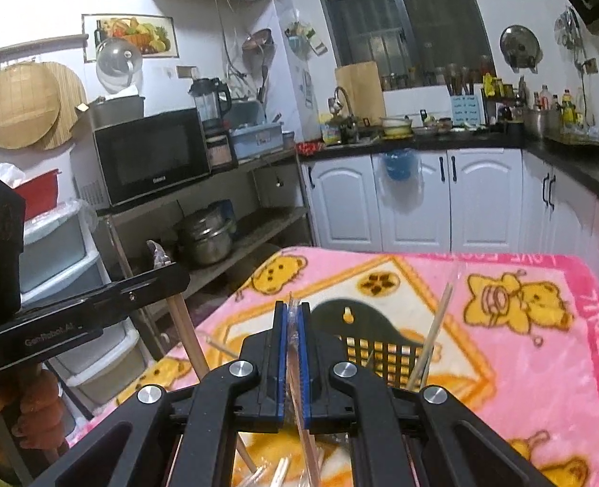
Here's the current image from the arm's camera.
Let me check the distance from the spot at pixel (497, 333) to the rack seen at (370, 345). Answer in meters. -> Roughly 0.247 meters.
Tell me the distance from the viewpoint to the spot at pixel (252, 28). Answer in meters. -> 1.654 meters from the camera.
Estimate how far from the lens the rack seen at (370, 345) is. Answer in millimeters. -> Close to 279 millimeters.
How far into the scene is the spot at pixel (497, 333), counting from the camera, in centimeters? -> Somewhere near 35.8 centimeters.
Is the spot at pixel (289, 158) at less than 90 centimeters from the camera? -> No.
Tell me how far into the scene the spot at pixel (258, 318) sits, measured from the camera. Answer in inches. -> Estimated at 21.8 inches.
